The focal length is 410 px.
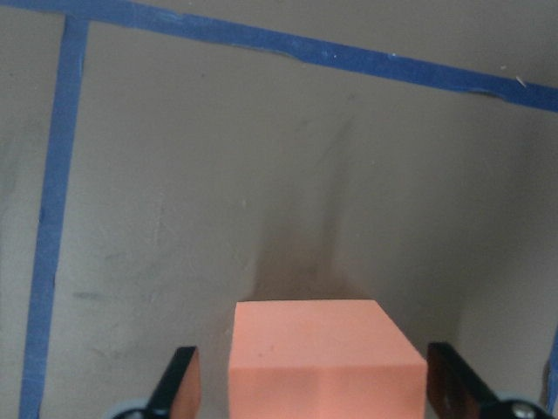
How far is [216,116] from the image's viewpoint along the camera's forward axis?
17.0cm

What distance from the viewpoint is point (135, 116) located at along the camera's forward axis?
0.554 ft

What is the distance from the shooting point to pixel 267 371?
0.126 m

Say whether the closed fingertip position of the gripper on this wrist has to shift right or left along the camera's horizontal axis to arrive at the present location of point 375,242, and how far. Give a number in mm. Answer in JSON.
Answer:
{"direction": "right", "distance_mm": 30}

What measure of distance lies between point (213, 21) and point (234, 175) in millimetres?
63

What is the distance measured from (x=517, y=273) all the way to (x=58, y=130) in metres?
0.211

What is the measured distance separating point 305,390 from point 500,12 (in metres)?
0.169

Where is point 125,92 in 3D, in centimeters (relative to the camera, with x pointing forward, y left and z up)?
(16.7, 6.4, 4.9)

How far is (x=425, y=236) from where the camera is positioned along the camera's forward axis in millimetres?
181

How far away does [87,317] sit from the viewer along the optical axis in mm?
179

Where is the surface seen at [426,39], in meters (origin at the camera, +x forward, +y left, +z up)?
(0.170, -0.062, 0.072)

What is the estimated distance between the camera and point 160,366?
0.183 metres

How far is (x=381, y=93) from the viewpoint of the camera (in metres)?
0.172

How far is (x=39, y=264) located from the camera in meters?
0.175

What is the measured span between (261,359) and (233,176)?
0.077 metres

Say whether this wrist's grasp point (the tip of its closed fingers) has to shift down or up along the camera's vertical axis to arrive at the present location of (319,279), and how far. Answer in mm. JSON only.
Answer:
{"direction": "up", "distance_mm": 27}

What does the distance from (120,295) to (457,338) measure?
0.154 metres

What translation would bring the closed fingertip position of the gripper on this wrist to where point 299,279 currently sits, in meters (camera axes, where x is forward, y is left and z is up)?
(0.021, 0.004, 0.027)

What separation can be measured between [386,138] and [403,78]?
2.6 cm

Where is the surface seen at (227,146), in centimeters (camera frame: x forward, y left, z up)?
(17.2, 2.2, 2.7)

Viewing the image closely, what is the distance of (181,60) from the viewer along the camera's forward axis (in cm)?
16.7

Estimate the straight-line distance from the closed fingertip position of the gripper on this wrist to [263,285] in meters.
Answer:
0.037
